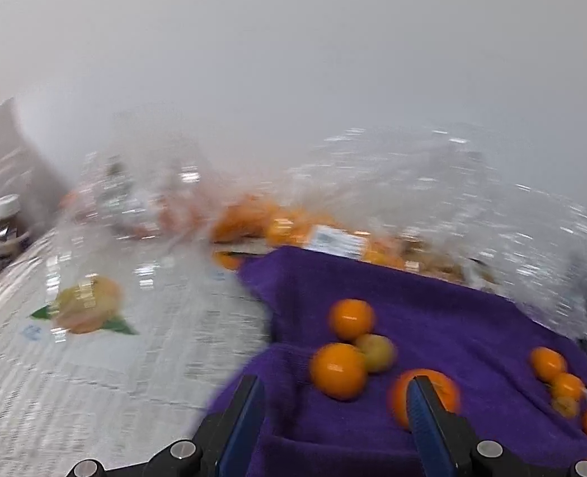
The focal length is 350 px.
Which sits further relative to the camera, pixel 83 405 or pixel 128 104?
pixel 128 104

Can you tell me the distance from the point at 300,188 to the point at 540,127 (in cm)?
40.6

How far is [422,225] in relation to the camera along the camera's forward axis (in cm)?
41.6

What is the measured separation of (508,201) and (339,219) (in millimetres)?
214

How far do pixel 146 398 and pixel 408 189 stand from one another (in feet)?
1.232

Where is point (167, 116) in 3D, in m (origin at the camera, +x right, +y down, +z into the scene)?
(-0.174, -0.172, 0.432)

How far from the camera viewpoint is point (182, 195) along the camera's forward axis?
1.006 ft

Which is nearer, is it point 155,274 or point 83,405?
point 83,405

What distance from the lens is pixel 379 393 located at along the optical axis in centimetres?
20.8

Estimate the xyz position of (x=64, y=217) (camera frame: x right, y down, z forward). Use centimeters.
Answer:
(-18.6, -2.5, 23.5)

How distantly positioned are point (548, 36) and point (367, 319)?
546 mm

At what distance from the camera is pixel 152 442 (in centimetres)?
14.4

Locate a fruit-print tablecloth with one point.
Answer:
(61,354)

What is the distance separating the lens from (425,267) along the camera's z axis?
0.378 metres

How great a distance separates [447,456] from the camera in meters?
0.064

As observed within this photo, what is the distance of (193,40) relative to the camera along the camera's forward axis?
395 millimetres

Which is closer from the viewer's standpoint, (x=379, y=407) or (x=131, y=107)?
(x=379, y=407)

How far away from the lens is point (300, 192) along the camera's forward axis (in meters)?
0.401

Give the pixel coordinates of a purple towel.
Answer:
(453, 332)
